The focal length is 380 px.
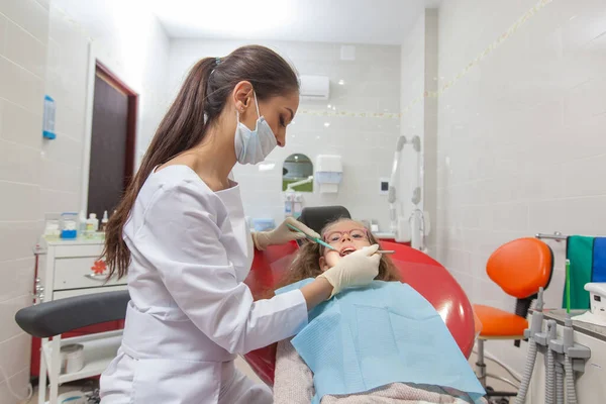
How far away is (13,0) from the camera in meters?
1.89

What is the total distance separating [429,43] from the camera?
3652 millimetres

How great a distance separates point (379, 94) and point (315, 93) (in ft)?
2.40

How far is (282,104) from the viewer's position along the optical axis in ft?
3.64

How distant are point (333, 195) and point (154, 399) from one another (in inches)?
136

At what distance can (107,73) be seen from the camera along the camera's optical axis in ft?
9.93

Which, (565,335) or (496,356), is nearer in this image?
(565,335)

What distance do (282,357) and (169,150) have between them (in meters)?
0.66

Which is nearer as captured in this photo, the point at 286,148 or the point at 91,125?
the point at 91,125

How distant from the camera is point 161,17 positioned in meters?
3.82

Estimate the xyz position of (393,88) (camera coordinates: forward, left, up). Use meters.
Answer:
(4.28, -1.01, 1.28)

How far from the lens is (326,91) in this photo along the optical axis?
4125mm

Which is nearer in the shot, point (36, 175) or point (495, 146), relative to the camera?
point (36, 175)

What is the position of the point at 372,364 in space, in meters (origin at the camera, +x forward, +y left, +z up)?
(1.00, -0.18, -0.43)

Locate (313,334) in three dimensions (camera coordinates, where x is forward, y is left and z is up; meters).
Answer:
(1.05, -0.03, -0.37)

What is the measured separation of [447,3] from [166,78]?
9.85 ft

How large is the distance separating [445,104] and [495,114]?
871 mm

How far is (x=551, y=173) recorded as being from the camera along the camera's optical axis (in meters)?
2.07

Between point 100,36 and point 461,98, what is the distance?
2860 mm

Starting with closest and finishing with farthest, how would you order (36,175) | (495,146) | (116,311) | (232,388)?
(232,388) < (116,311) < (36,175) < (495,146)

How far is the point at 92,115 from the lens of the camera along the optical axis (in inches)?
113

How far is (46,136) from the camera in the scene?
7.32 ft

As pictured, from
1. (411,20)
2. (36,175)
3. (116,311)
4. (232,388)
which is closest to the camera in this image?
(232,388)
